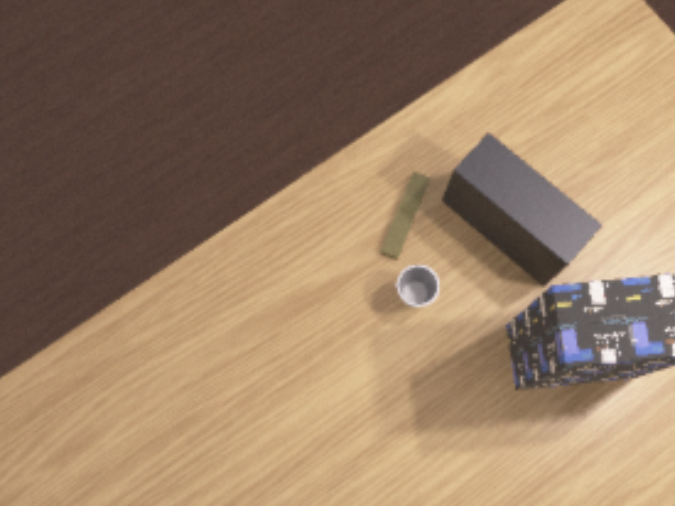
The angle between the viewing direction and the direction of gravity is 15°.
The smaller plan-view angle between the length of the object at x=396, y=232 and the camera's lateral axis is 68°.
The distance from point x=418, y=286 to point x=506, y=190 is 7.4 inches.
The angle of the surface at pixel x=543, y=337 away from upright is 0°.
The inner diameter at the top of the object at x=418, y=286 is 2.0 inches.
